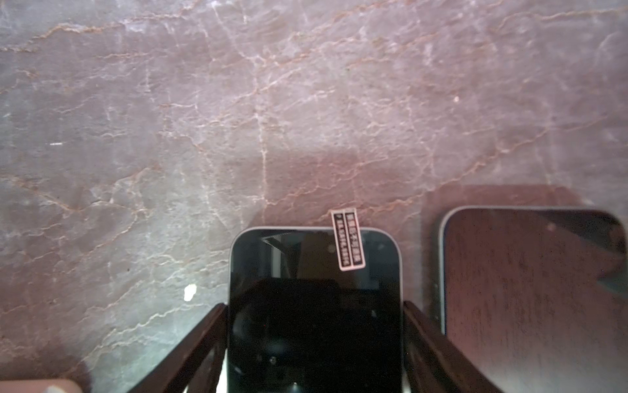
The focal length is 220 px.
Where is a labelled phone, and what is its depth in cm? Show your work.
Pixel: (317, 322)
Edges: (229, 310), (401, 310)
Span in pixels = 401 - 229 = 172 px
True span: about 6.9 cm
Depth = focal length * true span / span in pixels = 220 * 6.9 / 172 = 8.8 cm
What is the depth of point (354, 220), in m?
0.090
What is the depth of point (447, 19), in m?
0.107
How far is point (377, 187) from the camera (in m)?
0.102
